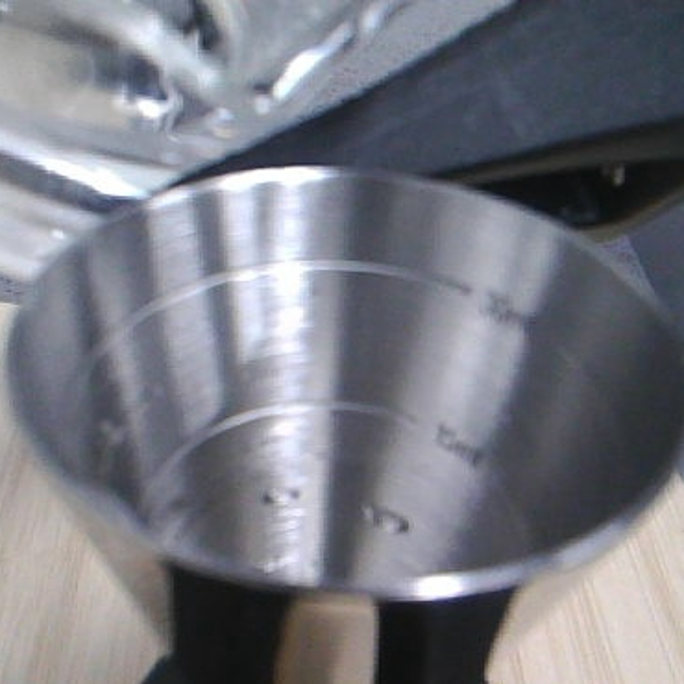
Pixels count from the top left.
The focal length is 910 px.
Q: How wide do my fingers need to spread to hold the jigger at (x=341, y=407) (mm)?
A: 48 millimeters.
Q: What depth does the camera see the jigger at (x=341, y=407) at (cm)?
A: 10.7 centimeters.
